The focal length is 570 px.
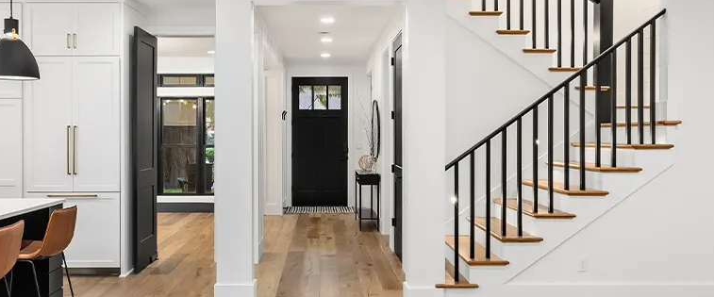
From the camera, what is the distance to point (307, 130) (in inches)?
390

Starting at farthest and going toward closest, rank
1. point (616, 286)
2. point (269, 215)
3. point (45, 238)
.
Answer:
point (269, 215), point (616, 286), point (45, 238)

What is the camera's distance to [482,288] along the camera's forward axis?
4.23 m

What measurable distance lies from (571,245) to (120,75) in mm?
3992

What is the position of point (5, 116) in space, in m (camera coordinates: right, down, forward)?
(-3.14, -0.29, 4.86)

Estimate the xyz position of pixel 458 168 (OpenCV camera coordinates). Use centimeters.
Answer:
(83, 16, 478)

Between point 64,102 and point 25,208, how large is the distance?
1.99 m

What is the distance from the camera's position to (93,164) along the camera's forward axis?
4.96 m

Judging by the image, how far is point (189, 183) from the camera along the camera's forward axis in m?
9.65

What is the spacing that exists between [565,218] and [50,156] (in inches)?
170

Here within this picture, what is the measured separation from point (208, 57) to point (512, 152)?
18.8 feet

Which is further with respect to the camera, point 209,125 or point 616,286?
point 209,125

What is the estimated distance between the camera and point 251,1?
4133 mm

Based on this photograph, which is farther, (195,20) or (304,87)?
(304,87)

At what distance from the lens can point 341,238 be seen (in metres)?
7.12

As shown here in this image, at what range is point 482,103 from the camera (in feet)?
17.7

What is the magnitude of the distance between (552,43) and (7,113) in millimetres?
5271

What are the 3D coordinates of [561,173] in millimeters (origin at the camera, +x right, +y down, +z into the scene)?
(1763, 215, 5108)

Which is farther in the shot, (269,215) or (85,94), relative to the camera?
(269,215)

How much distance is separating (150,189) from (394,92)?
8.74ft

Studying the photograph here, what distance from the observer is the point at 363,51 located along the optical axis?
8179mm

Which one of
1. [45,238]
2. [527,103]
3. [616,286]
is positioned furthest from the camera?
[527,103]

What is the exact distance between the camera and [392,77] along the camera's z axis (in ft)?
19.9
